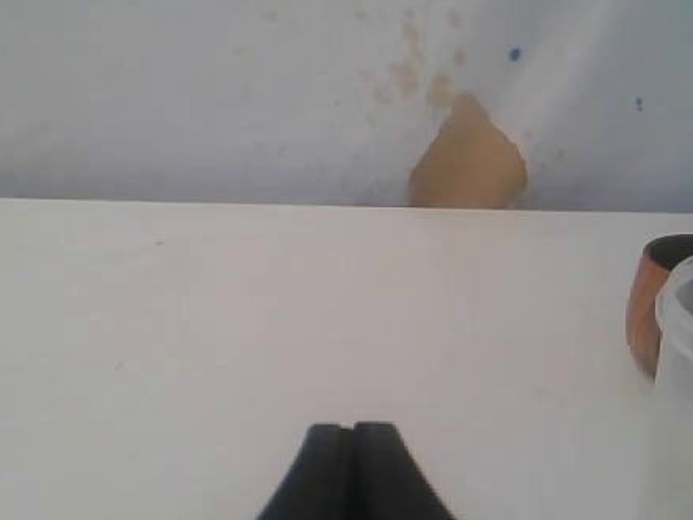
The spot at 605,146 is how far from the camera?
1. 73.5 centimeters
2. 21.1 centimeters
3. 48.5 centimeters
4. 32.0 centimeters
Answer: 1.
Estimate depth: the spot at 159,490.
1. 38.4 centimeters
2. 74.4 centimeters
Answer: 1.
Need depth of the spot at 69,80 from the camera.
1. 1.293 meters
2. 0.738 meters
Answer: 2.
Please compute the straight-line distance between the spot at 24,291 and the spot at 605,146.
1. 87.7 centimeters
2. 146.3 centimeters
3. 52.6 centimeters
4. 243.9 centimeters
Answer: 3.
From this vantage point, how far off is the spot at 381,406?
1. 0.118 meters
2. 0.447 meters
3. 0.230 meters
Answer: 2.
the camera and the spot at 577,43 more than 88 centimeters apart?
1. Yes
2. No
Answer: 2.
